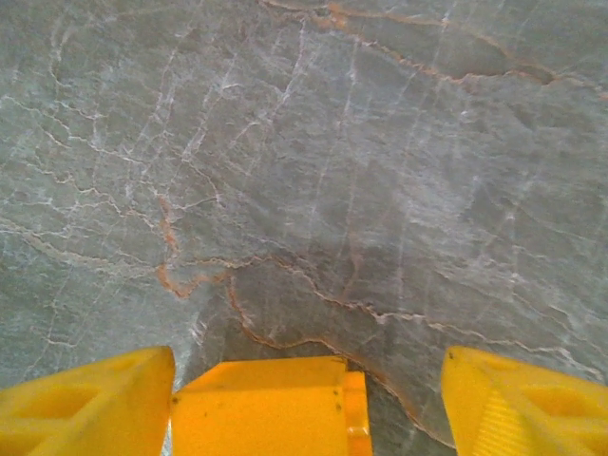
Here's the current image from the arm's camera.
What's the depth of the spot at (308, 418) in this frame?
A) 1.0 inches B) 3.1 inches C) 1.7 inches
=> B) 3.1 inches
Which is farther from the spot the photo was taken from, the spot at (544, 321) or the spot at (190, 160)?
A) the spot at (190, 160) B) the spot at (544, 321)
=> A) the spot at (190, 160)
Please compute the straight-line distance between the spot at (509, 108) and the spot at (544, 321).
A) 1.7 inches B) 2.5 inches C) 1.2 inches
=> B) 2.5 inches
